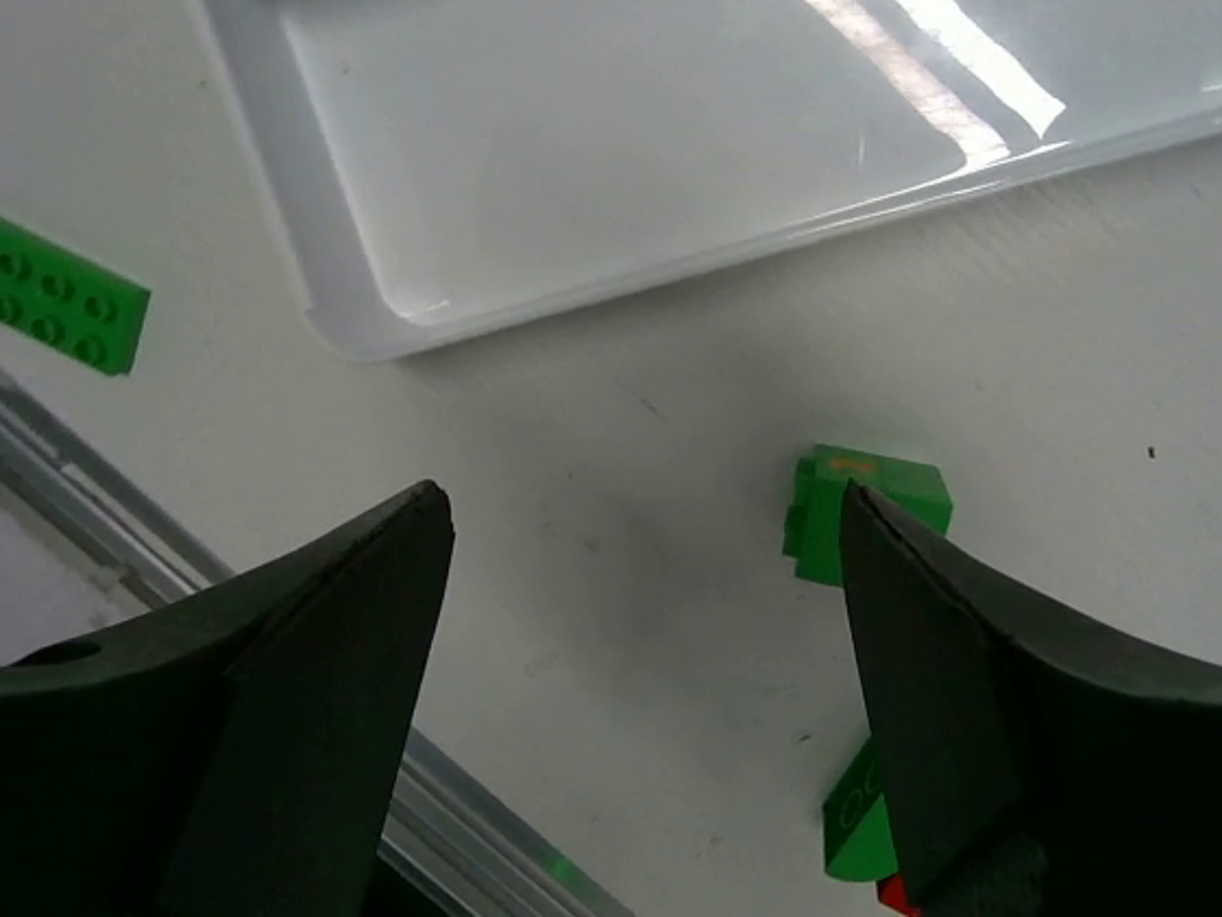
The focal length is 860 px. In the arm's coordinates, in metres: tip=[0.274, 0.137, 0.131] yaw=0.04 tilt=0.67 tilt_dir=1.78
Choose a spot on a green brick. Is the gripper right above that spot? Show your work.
Green brick: at (42, 290)
Spot straight below the gripper: (710, 372)
Error right in the image: about -0.219 m
Error up in the image: about 0.023 m
Image right, in the arm's axes = (cos(yaw), sin(yaw)) = (cos(0.04), sin(0.04)) = (0.999, 0.040)
Image up, in the arm's axes = (-sin(yaw), cos(yaw)) = (-0.040, 0.999)
Move = error right * image right + error up * image up = -0.219 * (0.999, 0.040) + 0.023 * (-0.040, 0.999) = (-0.220, 0.014) m
Target = tip + move = (0.274, 0.137) + (-0.220, 0.014) = (0.054, 0.151) m
Length of the move = sqrt((-0.220)^2 + 0.014^2) = 0.220 m
Lined up (within 0.02 m)? 0.220 >= 0.02, so no
